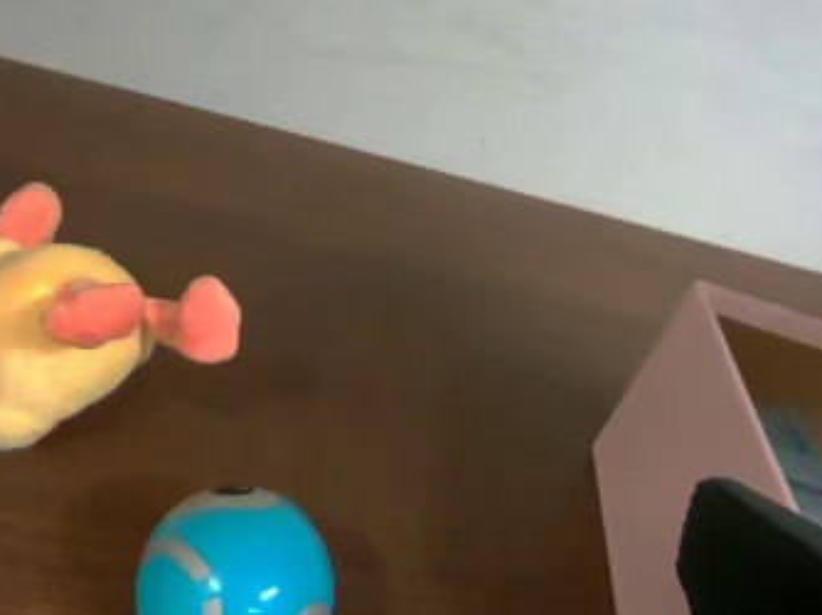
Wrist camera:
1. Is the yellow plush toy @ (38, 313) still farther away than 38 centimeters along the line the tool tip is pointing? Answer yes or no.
no
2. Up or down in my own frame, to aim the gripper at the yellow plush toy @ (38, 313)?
Move the gripper down.
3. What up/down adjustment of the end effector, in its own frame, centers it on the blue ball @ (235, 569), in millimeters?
Move the gripper 102 millimeters down.
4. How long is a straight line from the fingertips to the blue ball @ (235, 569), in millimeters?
About 134 millimeters straight-line.
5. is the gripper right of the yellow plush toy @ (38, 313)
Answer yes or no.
yes
